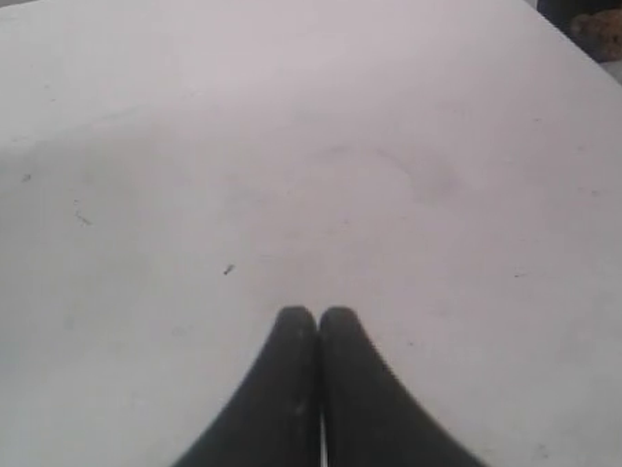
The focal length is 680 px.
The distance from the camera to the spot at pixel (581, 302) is 31.7 centimeters.
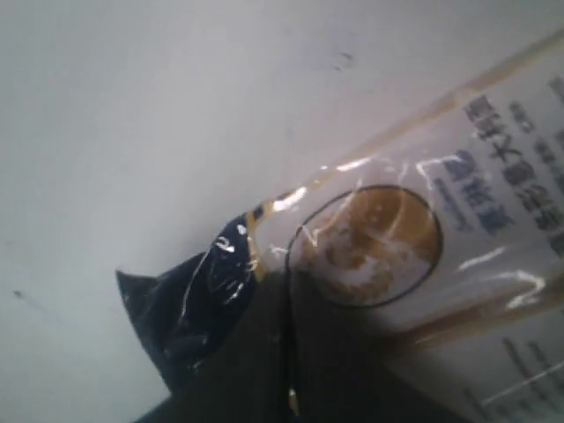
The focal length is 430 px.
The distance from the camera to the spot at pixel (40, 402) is 19.7 centimeters.
